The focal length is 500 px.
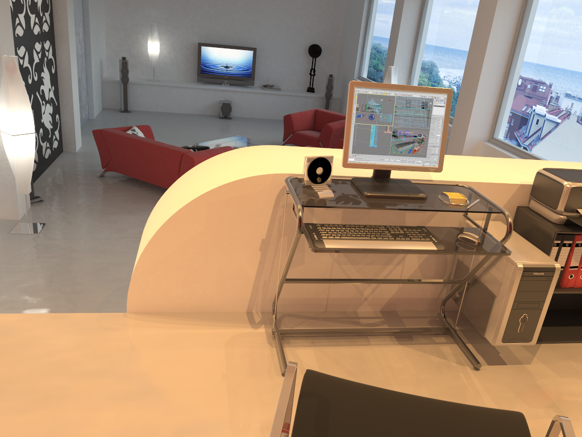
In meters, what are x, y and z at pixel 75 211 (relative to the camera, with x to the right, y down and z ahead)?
(-2.54, -0.08, 5.95)

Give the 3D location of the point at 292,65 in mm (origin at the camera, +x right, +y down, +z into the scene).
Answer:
(49, -3755, 12356)

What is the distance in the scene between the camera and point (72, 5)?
763cm

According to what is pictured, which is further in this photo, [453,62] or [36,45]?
[453,62]

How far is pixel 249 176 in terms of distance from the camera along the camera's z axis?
2.28 metres

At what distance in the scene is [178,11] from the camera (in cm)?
1149

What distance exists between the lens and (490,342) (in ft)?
7.38

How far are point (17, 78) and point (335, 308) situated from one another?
157 inches

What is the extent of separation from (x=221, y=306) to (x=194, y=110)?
32.6ft

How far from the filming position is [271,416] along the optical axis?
1.91 metres

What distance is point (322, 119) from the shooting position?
31.6 feet

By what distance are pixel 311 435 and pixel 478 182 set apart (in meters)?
1.67

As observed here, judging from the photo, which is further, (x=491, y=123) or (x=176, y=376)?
(x=491, y=123)

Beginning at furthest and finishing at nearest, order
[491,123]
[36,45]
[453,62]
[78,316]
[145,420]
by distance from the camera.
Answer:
1. [453,62]
2. [36,45]
3. [491,123]
4. [78,316]
5. [145,420]

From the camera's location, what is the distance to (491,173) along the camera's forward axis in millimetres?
2651

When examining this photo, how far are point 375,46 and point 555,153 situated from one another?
605 centimetres

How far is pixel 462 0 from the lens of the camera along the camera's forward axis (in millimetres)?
6914

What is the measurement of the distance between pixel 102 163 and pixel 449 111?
587 cm

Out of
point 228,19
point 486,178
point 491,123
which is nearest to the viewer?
point 486,178

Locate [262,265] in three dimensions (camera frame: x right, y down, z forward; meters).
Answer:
(-0.14, 0.23, 2.46)

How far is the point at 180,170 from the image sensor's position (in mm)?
6239

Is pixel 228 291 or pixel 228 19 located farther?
pixel 228 19

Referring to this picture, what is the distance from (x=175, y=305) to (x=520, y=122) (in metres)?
4.66
